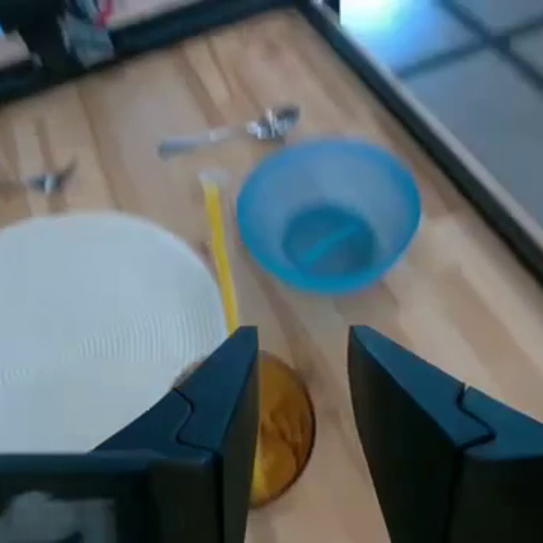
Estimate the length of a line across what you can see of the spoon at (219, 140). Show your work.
True size ~ 17.7 cm
Edge pixels: (163, 158), (299, 117)
Size in pixels = sqrt((299 - 163)**2 + (158 - 117)**2) = 142 px
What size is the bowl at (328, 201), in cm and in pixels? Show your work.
True size ~ 17.7 cm
Edge pixels: (237, 216), (420, 216)
Size in pixels = 420 - 237 = 183 px
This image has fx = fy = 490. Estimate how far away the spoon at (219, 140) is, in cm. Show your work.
Depth = focal length * true size / size in pixels = 490 * 17.7 / 142 = 61.1 cm
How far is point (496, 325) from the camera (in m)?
0.450
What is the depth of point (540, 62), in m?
1.834
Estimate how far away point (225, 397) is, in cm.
7.2
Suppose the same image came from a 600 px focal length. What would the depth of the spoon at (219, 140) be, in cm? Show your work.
Depth = focal length * true size / size in pixels = 600 * 17.7 / 142 = 74.8 cm
